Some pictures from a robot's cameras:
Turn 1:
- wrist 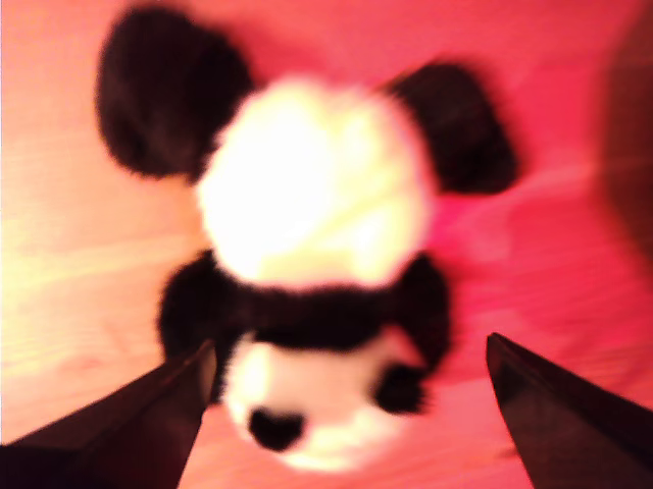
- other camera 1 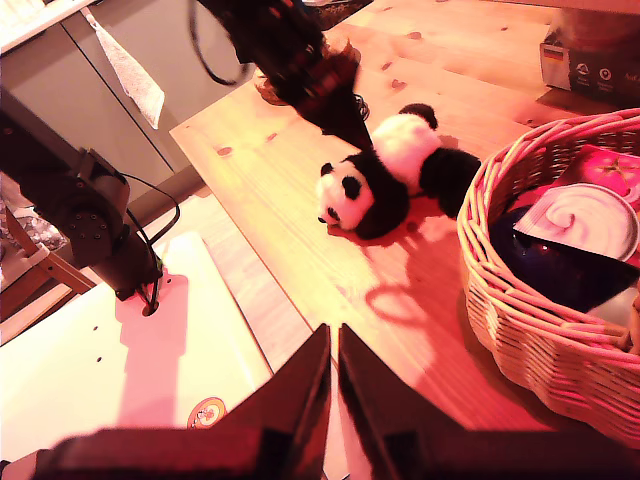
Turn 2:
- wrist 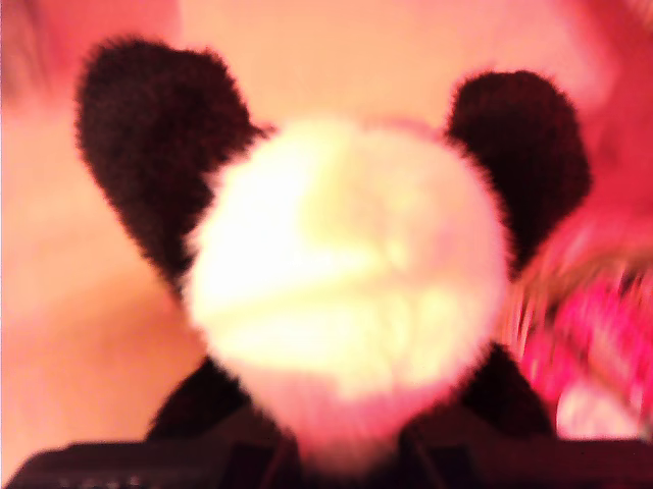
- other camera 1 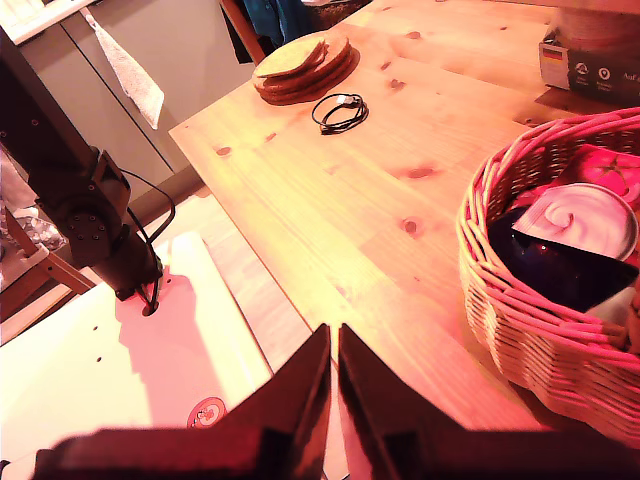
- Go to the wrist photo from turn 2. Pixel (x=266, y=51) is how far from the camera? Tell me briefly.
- Approximately 36.9 centimetres.
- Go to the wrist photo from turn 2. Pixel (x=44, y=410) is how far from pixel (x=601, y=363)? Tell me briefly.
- Best guess: 41.1 centimetres.
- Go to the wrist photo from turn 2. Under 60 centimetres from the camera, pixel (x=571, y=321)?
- yes
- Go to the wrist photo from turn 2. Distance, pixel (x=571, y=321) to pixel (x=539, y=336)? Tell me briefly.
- Roughly 2.9 centimetres in a straight line.
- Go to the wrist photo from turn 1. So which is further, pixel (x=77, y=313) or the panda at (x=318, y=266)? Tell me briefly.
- The more distant is pixel (x=77, y=313).
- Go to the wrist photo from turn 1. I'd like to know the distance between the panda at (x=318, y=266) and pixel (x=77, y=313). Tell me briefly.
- 12.0 centimetres
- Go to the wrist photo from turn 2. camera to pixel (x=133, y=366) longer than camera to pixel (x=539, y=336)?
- yes
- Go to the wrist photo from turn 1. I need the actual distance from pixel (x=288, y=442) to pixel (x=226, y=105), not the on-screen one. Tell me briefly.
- Best guess: 11.7 centimetres.
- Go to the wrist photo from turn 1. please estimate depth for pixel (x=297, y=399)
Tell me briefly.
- Its depth is about 16.2 centimetres.
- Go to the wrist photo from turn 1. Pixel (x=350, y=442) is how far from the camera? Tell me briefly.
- Close to 16.6 centimetres.
